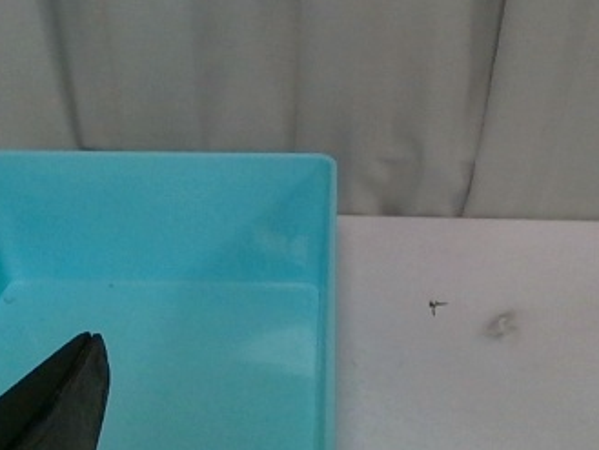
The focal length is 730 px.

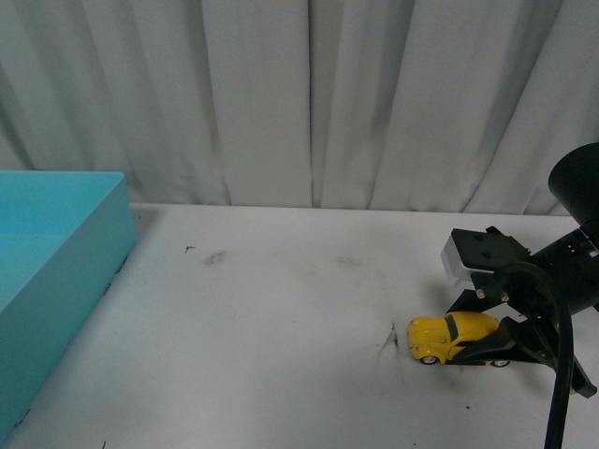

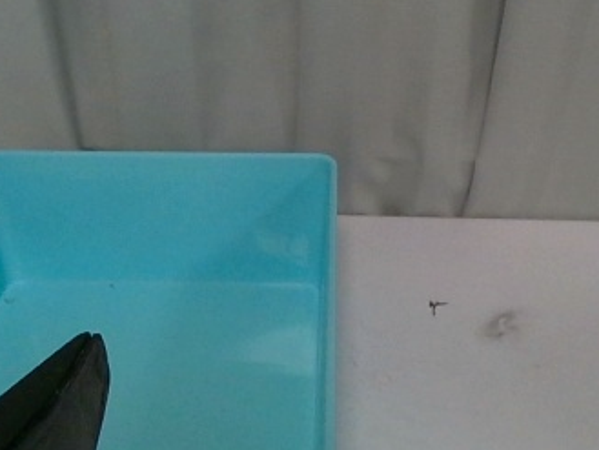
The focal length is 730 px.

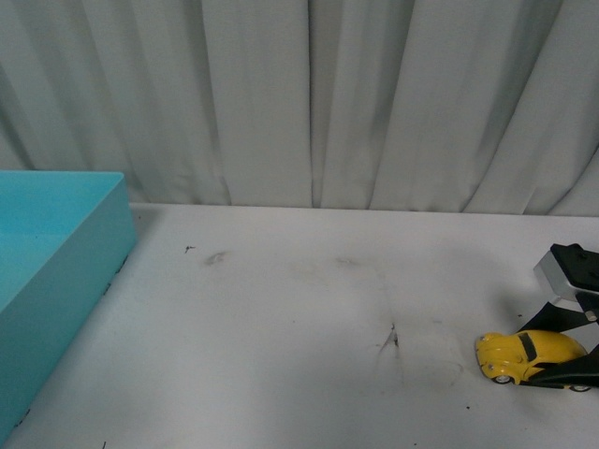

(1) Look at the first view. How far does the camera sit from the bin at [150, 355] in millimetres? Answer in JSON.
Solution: {"value_mm": 467}
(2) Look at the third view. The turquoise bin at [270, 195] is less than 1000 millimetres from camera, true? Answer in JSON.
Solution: {"value": true}
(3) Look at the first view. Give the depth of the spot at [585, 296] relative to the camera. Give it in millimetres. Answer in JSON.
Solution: {"value_mm": 520}
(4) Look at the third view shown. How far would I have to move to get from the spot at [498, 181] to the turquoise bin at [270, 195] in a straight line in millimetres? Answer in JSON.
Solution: {"value_mm": 199}
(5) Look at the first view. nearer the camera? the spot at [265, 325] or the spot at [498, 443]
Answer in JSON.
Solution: {"value": "spot at [498, 443]"}
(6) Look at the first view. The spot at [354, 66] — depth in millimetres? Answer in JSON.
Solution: {"value_mm": 506}
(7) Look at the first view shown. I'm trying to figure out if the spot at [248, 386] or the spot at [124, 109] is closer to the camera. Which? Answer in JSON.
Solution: {"value": "spot at [248, 386]"}
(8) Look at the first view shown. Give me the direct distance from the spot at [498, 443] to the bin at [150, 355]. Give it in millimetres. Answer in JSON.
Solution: {"value_mm": 217}
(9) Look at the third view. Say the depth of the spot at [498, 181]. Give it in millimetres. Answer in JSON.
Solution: {"value_mm": 572}
